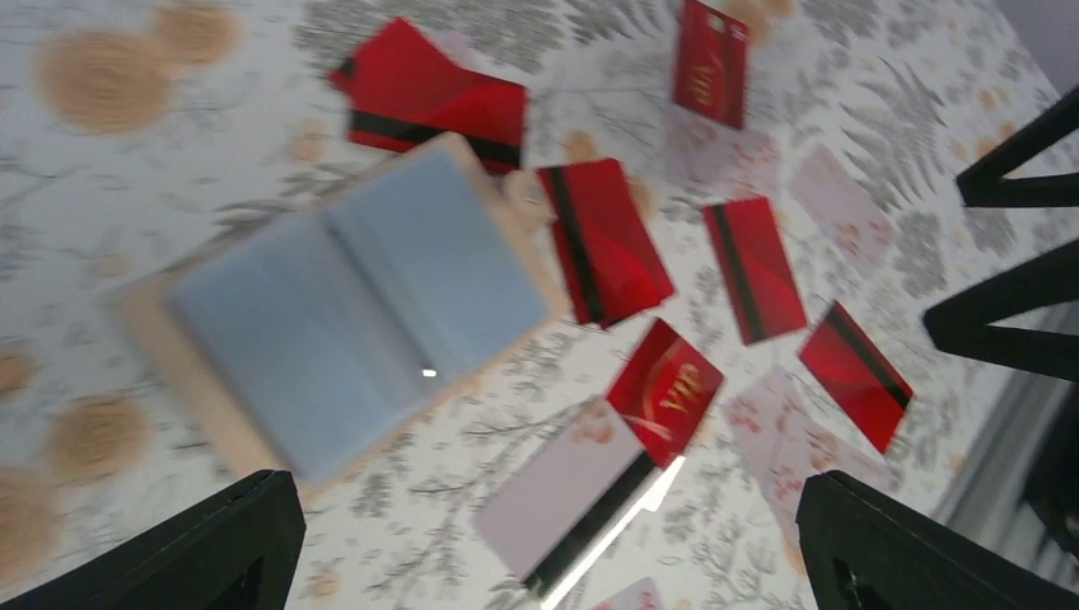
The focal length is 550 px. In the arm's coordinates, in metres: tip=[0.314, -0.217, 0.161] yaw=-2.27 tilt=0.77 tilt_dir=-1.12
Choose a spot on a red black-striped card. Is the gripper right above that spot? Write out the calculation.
Red black-striped card: at (848, 365)
Where the gripper would land: (419, 469)
Error right in the image: about 0.257 m
Error up in the image: about 0.056 m
Image right, in the arm's axes = (cos(yaw), sin(yaw)) = (cos(-2.27), sin(-2.27)) = (-0.644, -0.765)
Image up, in the arm's axes = (-sin(yaw), cos(yaw)) = (0.765, -0.644)
Move = error right * image right + error up * image up = 0.257 * (-0.644, -0.765) + 0.056 * (0.765, -0.644) = (-0.123, -0.233) m
Goal = tip + move = (0.314, -0.217) + (-0.123, -0.233) = (0.191, -0.450) m
Length of the move = sqrt((-0.123)^2 + (-0.233)^2) = 0.263 m
Lined up (within 0.02 m)? 0.263 >= 0.02, so no
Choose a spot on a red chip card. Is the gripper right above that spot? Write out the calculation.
Red chip card: at (664, 388)
Where the gripper would land: (419, 469)
Error right in the image: about 0.125 m
Error up in the image: about 0.038 m
Image right, in the arm's axes = (cos(yaw), sin(yaw)) = (cos(-2.27), sin(-2.27)) = (-0.644, -0.765)
Image up, in the arm's axes = (-sin(yaw), cos(yaw)) = (0.765, -0.644)
Move = error right * image right + error up * image up = 0.125 * (-0.644, -0.765) + 0.038 * (0.765, -0.644) = (-0.051, -0.120) m
Goal = tip + move = (0.314, -0.217) + (-0.051, -0.120) = (0.263, -0.337) m
Length of the move = sqrt((-0.051)^2 + (-0.120)^2) = 0.130 m
Lined up (within 0.02 m)? 0.130 >= 0.02, so no
